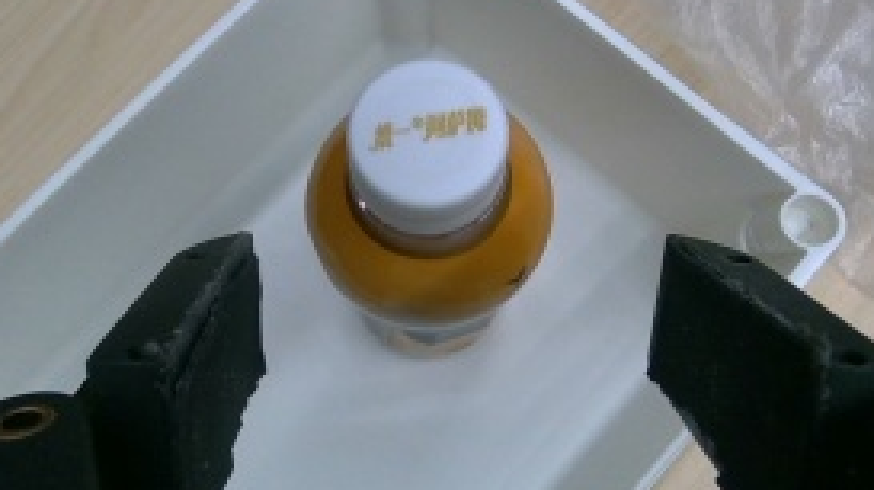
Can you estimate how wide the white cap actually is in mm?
Around 29 mm across.

